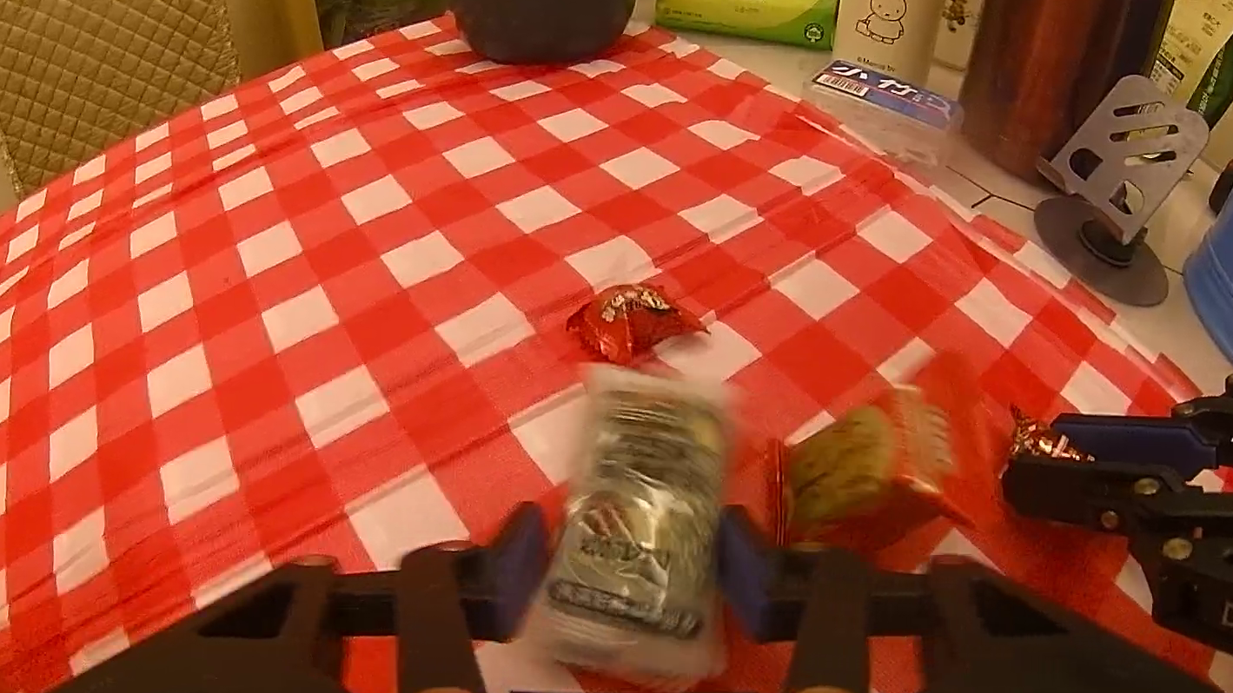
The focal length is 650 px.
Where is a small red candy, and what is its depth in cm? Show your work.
Pixel: (625, 323)
Edge pixels: (582, 342), (674, 302)
Apparent span = √((674 - 582)² + (342 - 302)²) = 100 px
Real span ≈ 3.3 cm
Depth = focal length × real span / apparent span = 650 × 3.3 / 100 = 21.4 cm
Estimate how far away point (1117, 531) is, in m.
0.13
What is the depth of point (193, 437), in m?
0.19
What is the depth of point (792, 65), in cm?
40.7
